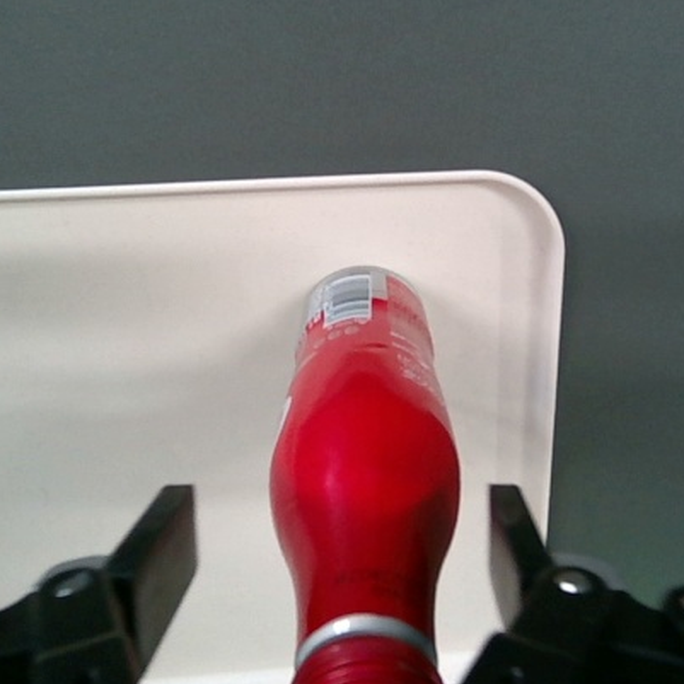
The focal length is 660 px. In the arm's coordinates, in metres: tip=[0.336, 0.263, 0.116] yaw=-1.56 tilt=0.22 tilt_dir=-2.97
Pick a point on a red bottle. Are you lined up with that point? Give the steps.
Red bottle: at (364, 461)
Going straight down, the gripper lands at: (333, 509)
Gap right in the image ≈ 0.007 m
Gap up in the image ≈ 0.020 m
Image right, in the arm's axes = (cos(yaw), sin(yaw)) = (cos(-1.56), sin(-1.56)) = (0.011, -1.000)
Image up, in the arm's axes = (-sin(yaw), cos(yaw)) = (1.000, 0.011)
Move = gap right · image right + gap up · image up = 0.007 · (0.011, -1.000) + 0.020 · (1.000, 0.011) = (0.020, -0.007) m
Goal = tip + move = (0.336, 0.263) + (0.020, -0.007) = (0.356, 0.256) m
Length of the move = √(0.020² + (-0.007)²) = 0.021 m
Lined up (within 0.02 m)? 0.021 ≥ 0.02, so no
